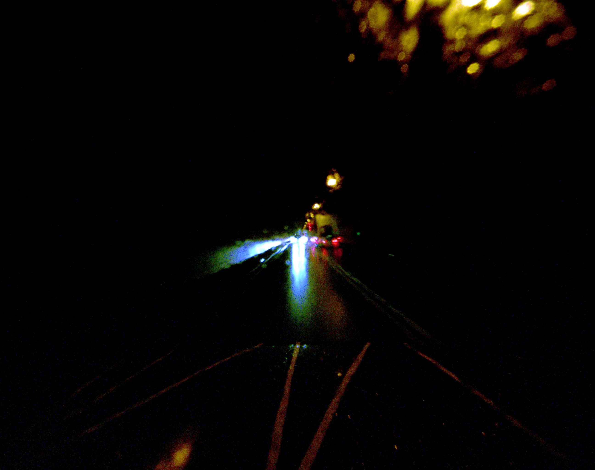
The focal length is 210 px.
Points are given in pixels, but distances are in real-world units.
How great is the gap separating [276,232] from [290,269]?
842 inches

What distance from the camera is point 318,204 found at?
21.1 meters

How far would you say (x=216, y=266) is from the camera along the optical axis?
28.2 feet

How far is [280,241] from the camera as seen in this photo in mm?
35480

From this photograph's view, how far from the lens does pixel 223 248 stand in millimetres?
9689

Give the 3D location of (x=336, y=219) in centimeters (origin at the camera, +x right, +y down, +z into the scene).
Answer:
(380, -179, 2107)

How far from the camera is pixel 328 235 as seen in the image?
1998cm

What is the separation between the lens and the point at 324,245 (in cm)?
2102

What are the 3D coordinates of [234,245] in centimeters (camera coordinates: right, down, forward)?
(-354, 44, 1146)

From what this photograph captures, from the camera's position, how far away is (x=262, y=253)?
59.9ft

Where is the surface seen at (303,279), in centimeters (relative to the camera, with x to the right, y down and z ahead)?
(17, 163, 812)

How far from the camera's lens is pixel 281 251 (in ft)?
74.0

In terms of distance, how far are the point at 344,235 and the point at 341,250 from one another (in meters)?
1.79

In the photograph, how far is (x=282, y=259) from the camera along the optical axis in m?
15.0
